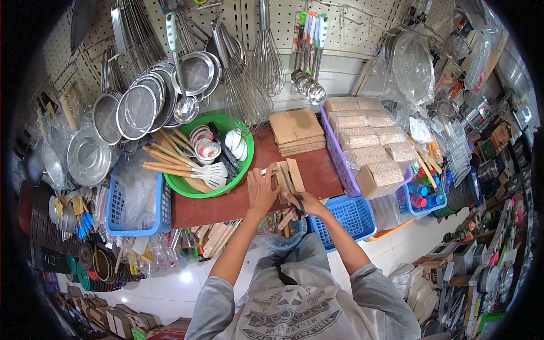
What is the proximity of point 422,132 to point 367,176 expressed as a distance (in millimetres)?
649

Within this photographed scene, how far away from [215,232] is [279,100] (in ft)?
2.572

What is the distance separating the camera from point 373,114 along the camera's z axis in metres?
0.605

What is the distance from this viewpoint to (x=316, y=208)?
18.80 inches

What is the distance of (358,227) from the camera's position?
1082mm

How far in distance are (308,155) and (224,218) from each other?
1.439ft

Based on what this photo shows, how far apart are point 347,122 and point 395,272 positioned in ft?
4.780

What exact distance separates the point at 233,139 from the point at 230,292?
49.5 centimetres

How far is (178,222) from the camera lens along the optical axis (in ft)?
1.900

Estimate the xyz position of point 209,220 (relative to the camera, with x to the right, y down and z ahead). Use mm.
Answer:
(-260, 185, 596)

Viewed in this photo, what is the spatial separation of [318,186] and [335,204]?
0.512 meters

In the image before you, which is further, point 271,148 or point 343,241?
point 271,148

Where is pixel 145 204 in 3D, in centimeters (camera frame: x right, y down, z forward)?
(-54.6, 13.6, 55.2)

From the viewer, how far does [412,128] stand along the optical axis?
0.732 metres

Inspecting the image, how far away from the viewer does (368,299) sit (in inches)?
9.87

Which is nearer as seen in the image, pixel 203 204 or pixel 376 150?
pixel 376 150

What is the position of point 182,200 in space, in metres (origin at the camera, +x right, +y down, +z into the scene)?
(-0.392, 0.118, 0.623)

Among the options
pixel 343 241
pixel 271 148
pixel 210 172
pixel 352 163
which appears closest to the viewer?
pixel 343 241

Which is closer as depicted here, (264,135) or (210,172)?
(210,172)

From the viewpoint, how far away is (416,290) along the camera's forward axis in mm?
850

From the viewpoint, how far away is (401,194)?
85.6 cm

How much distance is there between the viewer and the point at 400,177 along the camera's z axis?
45.1 cm

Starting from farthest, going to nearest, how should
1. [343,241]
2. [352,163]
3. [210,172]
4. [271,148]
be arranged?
[271,148] > [210,172] > [352,163] > [343,241]
